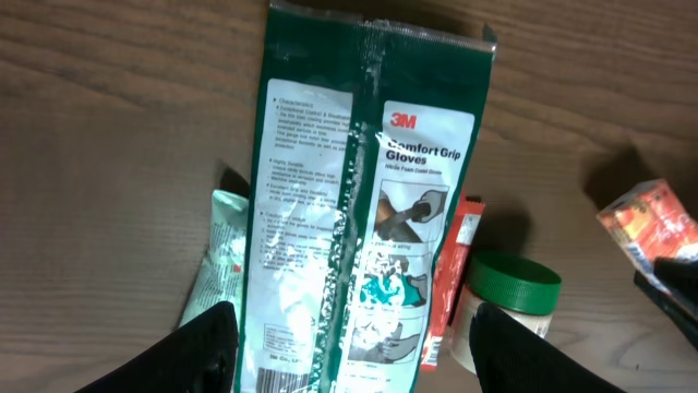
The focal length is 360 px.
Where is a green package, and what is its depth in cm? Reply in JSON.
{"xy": [374, 85], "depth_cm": 21.1}
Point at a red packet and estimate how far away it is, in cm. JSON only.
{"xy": [469, 211], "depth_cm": 28.2}
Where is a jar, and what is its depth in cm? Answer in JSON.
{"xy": [509, 282], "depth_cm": 24.8}
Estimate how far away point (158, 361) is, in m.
0.063
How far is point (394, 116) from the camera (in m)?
0.214
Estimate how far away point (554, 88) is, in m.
0.280
